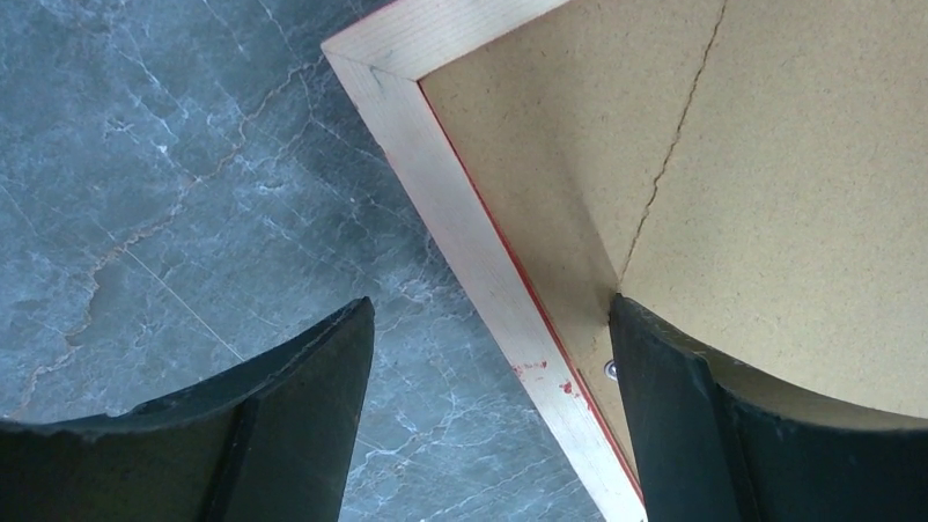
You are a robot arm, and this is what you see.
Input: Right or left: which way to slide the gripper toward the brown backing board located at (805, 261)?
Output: right
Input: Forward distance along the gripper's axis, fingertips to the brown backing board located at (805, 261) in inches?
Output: 0.3
